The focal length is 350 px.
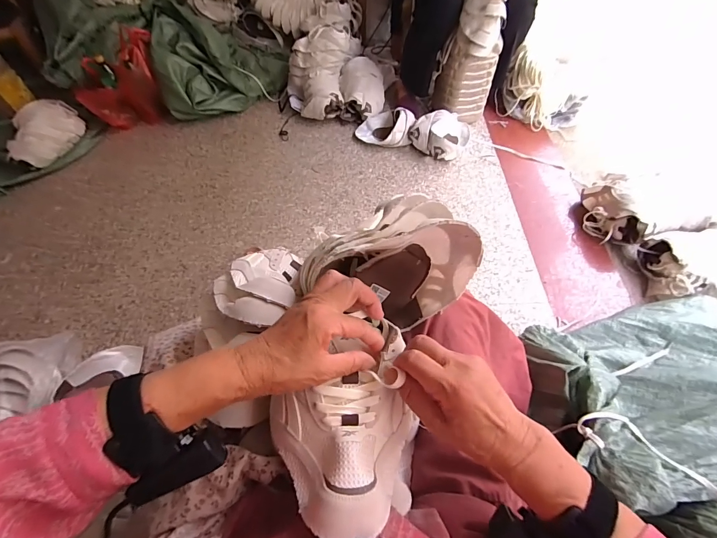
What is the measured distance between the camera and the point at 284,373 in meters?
0.281

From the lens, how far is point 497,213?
1108mm

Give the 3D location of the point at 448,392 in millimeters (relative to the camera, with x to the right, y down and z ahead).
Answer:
(72, 99, 280)

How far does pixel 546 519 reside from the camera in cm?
26.8

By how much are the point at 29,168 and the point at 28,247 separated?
344 mm

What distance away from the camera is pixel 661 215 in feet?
3.595

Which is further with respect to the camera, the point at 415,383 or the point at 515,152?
the point at 515,152

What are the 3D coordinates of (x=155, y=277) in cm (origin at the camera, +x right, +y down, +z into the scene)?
(-58.8, 2.6, 101.6)

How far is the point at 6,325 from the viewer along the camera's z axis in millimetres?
926

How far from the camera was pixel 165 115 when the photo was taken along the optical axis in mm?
1409

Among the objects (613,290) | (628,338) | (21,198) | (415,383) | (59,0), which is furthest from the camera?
(59,0)

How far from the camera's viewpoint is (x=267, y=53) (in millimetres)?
1557

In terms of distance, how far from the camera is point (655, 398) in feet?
2.391

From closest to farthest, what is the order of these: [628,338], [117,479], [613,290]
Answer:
[117,479] → [628,338] → [613,290]

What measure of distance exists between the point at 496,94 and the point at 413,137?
1.440ft

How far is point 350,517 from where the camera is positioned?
272 mm

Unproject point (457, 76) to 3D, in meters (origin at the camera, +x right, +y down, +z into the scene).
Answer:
(0.348, -0.677, 1.234)

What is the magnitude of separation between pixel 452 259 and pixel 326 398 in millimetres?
189

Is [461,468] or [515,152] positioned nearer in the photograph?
[461,468]

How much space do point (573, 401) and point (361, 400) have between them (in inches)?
23.45

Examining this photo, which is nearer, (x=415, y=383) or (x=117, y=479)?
(x=117, y=479)

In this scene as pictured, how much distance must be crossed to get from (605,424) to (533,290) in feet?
1.422

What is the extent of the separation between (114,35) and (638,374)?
6.666ft
